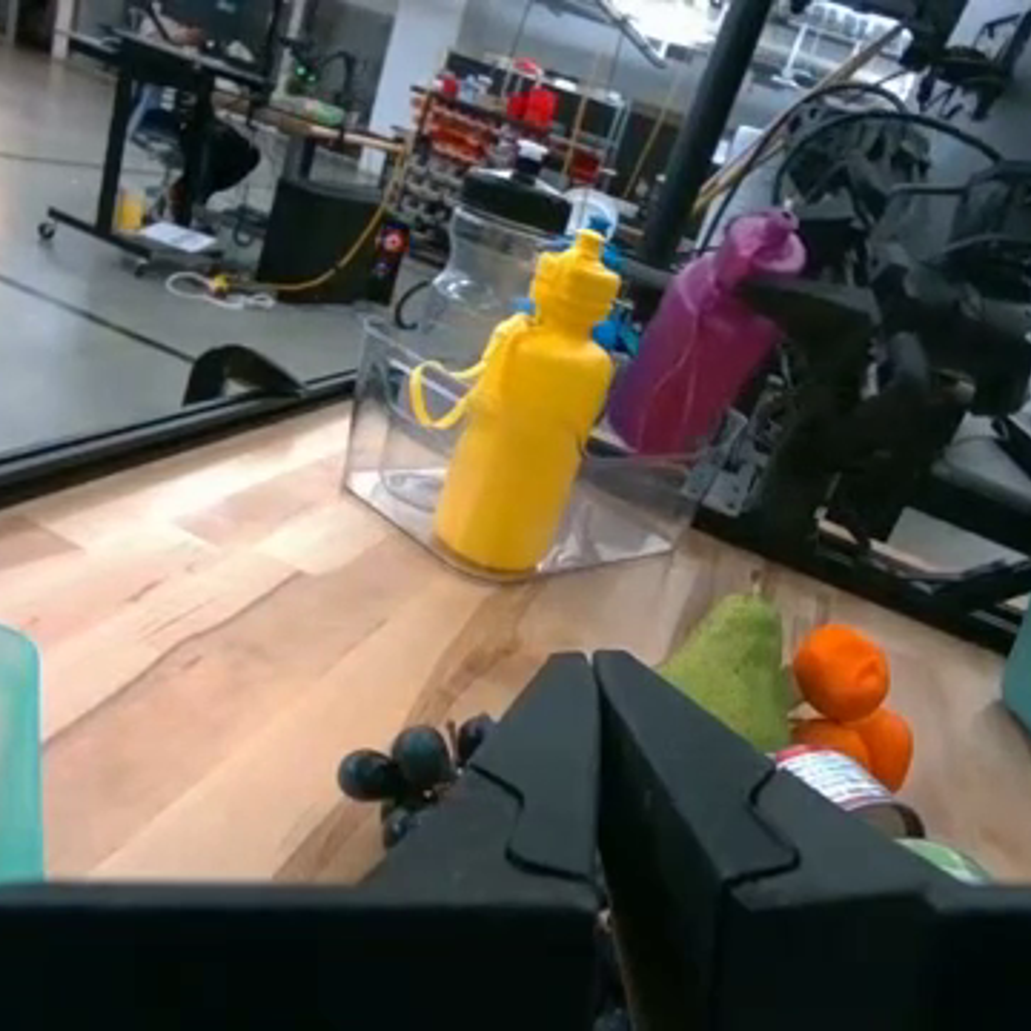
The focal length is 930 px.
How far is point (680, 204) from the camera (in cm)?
110.9
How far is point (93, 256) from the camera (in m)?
3.905
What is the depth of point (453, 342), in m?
0.546
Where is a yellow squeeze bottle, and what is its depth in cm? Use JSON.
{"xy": [536, 396], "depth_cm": 49.2}
